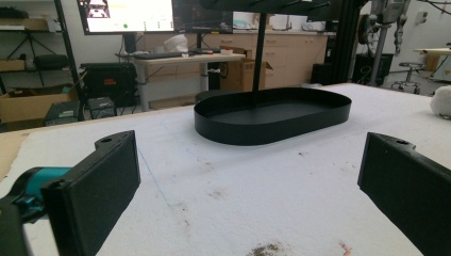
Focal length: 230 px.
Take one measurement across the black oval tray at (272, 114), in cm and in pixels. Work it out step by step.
Real span ≈ 25.6 cm
Edge pixels: (194, 124), (350, 107)
Span in the image = √((350 − 194)² + (124 − 107)²) = 157 px
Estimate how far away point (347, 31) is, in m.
1.725
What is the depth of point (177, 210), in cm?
19.2
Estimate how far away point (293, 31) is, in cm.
304.8
